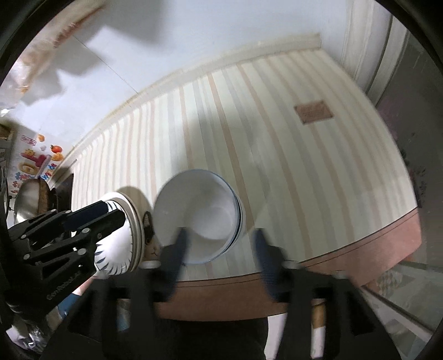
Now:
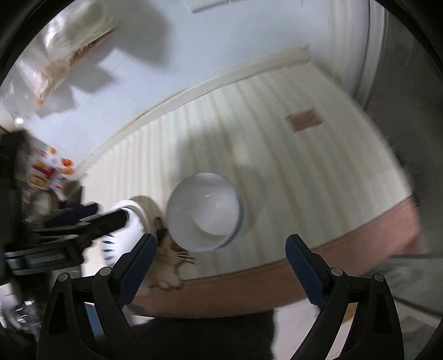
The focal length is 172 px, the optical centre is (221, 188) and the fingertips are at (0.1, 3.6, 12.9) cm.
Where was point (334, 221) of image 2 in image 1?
[340, 230]
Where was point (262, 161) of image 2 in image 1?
[265, 155]
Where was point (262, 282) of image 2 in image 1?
[257, 290]
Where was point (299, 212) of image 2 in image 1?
[303, 216]
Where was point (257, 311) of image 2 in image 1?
[249, 318]
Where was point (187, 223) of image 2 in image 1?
[178, 224]
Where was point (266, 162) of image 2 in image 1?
[270, 156]
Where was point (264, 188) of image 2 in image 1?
[266, 186]
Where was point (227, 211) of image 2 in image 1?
[224, 212]
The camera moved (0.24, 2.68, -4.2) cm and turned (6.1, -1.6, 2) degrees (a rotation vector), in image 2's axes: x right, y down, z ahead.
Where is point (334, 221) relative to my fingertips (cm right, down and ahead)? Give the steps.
Match in image 1: (340, 230)
Lens distortion: too large to triangulate
Depth ~ 26.2 cm
Right of the camera ~ 20.8 cm
Down from the camera ~ 6.1 cm
Offset = (right, down, depth) - fingertips = (20.8, 6.1, 26.2) - (0.1, 3.6, 12.9) = (20.7, 2.5, 13.3) cm
If I closed now, would that point be between the fingertips? no
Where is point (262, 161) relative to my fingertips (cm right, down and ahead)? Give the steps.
Match in image 1: (265, 155)
Lens distortion: small
Corrected for the turn = (265, 155) rotated by (-6.1, 1.6, -2) degrees = (269, 172)
Disparity in y = 172 - 161 = 11 px
Pixels from centre = 172 - 188 = -16 px
Depth = (focal length * move down - pixels from centre * move ahead) / disparity = (172 * 2.68 - (-16) * (-4.2)) / 11 = (460.96 - 67.2) / 11 = 393.76 / 11 = 35.8 cm
Right of the camera = (x - centre x) * depth / focal length = (262 - 221) * 35.8 / 172 = 8.5 cm
Down from the camera = (y - centre y) * depth / focal length = (161 - 188) * 35.8 / 172 = -5.6 cm
Offset = (right, down, depth) - fingertips = (8.5, -5.6, 35.8) - (0.1, 3.6, 12.9) = (8.4, -9.2, 22.9) cm
If I closed now, would that point be between the fingertips? no
